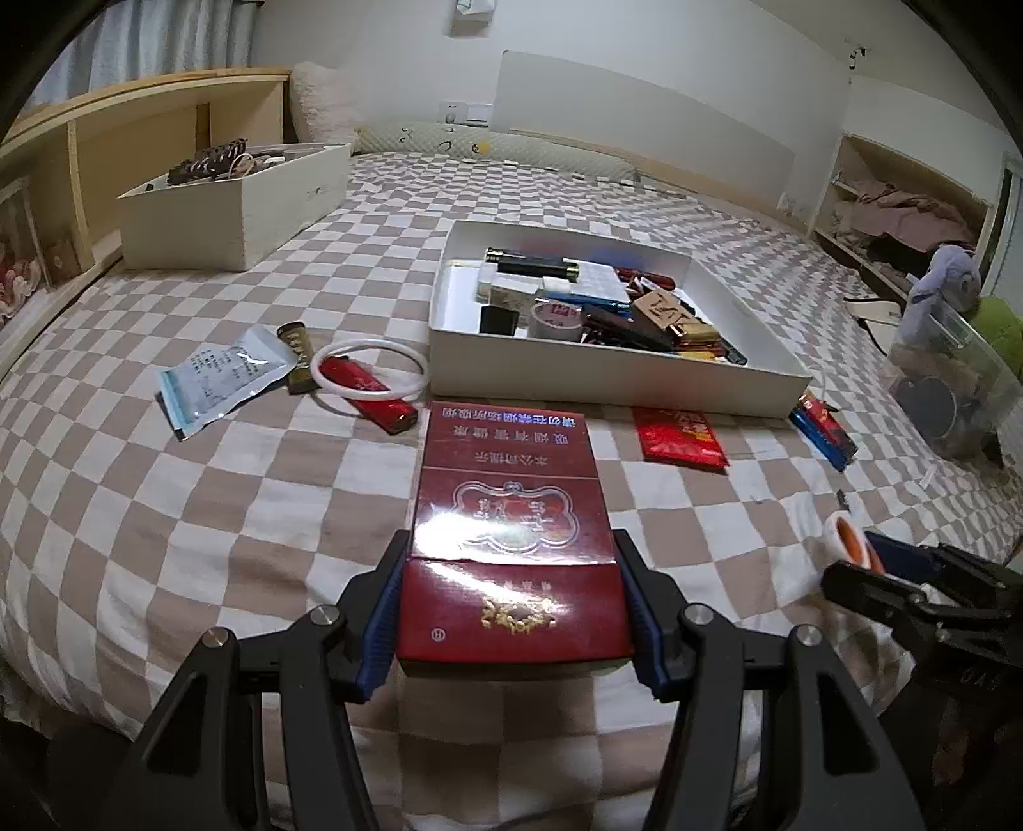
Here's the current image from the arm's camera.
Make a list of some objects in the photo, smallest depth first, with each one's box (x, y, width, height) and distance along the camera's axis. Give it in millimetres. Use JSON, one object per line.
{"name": "white blue plastic packet", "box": [159, 325, 139, 114], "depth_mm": 191}
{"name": "red lighter", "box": [319, 357, 99, 78], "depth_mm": 218}
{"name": "white open box", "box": [429, 221, 382, 197], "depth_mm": 233}
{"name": "red candy packet", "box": [633, 408, 95, 64], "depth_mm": 247}
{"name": "white ring", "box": [309, 338, 119, 63], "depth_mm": 259}
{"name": "white tape roll", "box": [528, 301, 54, 41], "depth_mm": 290}

